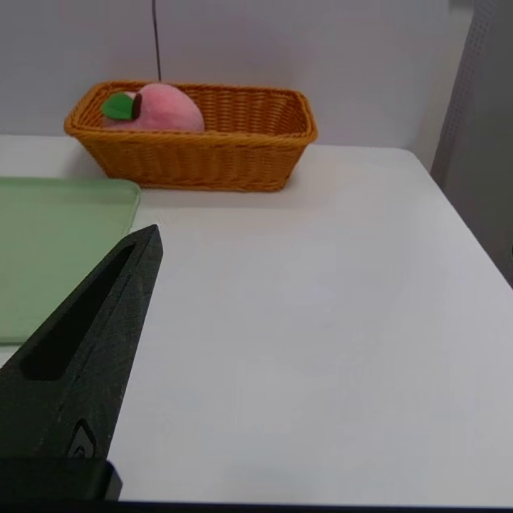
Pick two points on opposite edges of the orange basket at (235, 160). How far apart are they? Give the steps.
Real size ≈ 27.1 cm
Edges: (65, 131), (311, 142)
Apparent size = sqrt((311 - 65)^2 + (142 - 131)^2) = 246 px
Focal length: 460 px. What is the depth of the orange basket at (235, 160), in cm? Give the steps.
Distance from the camera = focal length * real size / apparent size = 460 * 27.1 / 246 = 50.7 cm
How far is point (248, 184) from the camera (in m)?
0.59
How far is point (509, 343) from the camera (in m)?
0.41
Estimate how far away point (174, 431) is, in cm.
31.9
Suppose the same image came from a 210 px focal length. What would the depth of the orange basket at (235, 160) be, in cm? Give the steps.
Distance from the camera = focal length * real size / apparent size = 210 * 27.1 / 246 = 23.1 cm
